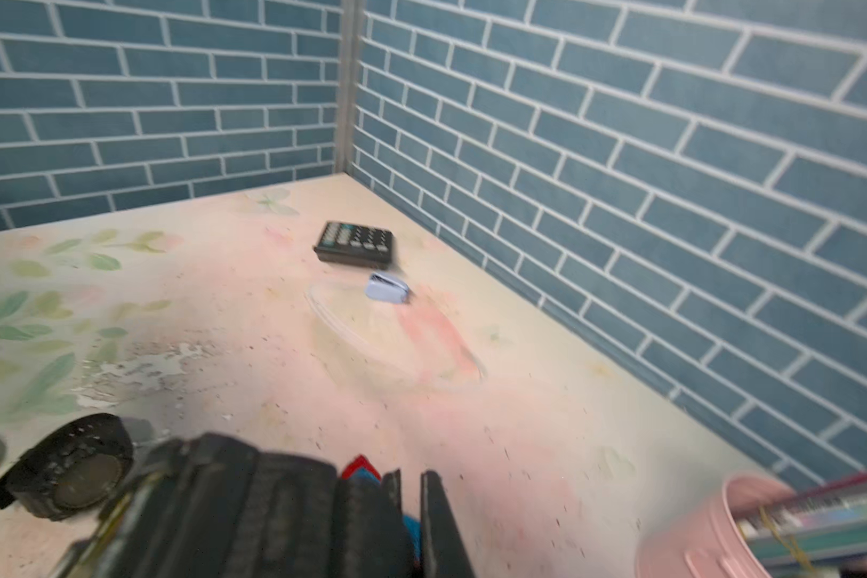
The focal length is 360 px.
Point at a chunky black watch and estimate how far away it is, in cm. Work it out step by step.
Location: (68, 474)
Edge pixels: (42, 440), (87, 507)
Span in pixels = √((87 - 42)² + (507 - 440)²) = 81 px
Actual span ≈ 6.1 cm
Distance from the camera = focal length · actual span / span in pixels = 360 · 6.1 / 81 = 27.1 cm
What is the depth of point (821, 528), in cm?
24.8
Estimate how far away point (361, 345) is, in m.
0.47
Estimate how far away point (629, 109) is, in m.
0.46
